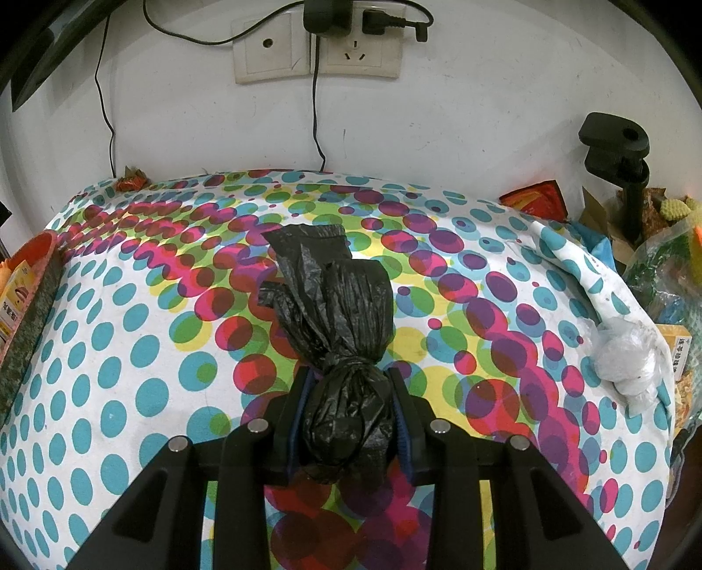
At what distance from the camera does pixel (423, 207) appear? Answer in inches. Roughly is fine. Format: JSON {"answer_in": 9}
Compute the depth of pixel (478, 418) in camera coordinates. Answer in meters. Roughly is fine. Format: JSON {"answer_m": 0.11}
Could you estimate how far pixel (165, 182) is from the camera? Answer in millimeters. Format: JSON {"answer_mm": 293}
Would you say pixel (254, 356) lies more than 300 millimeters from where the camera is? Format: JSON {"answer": false}
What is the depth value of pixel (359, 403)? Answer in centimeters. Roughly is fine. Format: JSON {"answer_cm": 9}
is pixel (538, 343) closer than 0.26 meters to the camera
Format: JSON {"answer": true}
